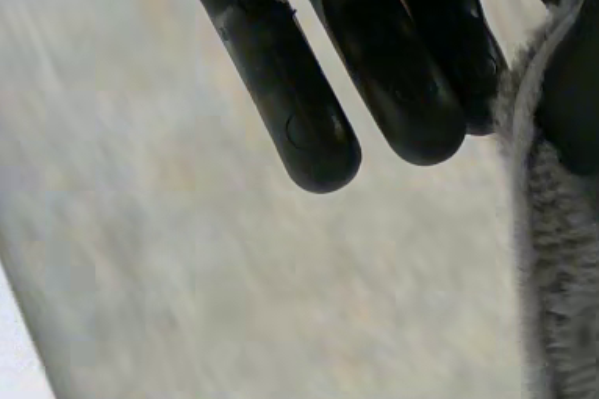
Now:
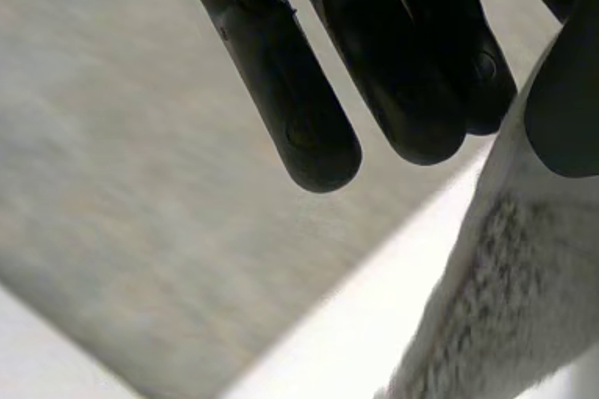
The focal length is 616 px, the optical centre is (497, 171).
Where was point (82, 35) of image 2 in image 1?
[233, 232]
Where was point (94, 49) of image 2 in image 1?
[238, 246]
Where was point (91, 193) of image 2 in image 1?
[182, 370]
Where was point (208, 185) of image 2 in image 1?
[283, 394]
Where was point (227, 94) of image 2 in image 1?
[331, 315]
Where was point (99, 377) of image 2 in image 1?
out of view
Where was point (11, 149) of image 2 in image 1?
[137, 312]
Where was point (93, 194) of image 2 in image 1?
[183, 372]
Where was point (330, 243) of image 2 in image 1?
out of view
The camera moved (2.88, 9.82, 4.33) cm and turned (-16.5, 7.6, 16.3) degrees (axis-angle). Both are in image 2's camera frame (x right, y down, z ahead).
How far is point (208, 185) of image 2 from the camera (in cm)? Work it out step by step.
Match in image 1: (283, 394)
Lens distortion: small
With the camera's turn undone = (283, 394) rotated by (16.5, -7.6, -16.3) degrees = (253, 276)
Shift in y = 276 - 185 = 91 px
Pixels from centre = 276 - 171 = 105 px
Depth = (focal length · move down - pixels from centre · move ahead) / shift = (616 · 9.82 - 105 · 4.33) / 91 = (6049.12 - 454.65) / 91 = 5594.47 / 91 = 61.5 cm
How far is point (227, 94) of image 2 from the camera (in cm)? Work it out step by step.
Match in image 1: (331, 315)
Lens distortion: small
With the camera's turn undone = (331, 315) rotated by (16.5, -7.6, -16.3) degrees = (271, 192)
Shift in y = 192 - 94 = 98 px
Pixels from centre = 192 - 171 = 21 px
Depth = (focal length · move down - pixels from centre · move ahead) / shift = (616 · 9.82 - 21 · 4.33) / 98 = (6049.12 - 90.93) / 98 = 5958.19 / 98 = 60.8 cm
